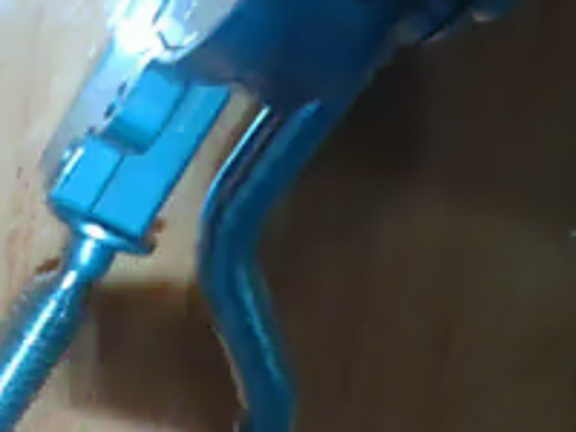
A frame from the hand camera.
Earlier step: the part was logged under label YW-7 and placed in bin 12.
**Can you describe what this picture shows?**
A blurry close-up of a shiny, blue-tinted metal device with a bent arm and a straight rod, with a brown surface behind it.

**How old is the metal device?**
The photo can't show how old it is.

**Please determine whether the curved lever seen at [243, 341] is closer to the camera than pixel [214, 384]. Return a boolean.**
True

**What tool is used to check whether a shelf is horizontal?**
A spirit level

**depth check: pixel [462, 303] vs pixel [102, 56], which is farther
Tell me briefly.**
Pixel [462, 303] is the farther one.

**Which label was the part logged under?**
YW-7

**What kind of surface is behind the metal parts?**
A brown, wood-like surface

**Tell me the distance between the camera and the threaded steel rod seen at [7, 387]. Give it in inches. Tell me briefly.**
10.2 inches or so.

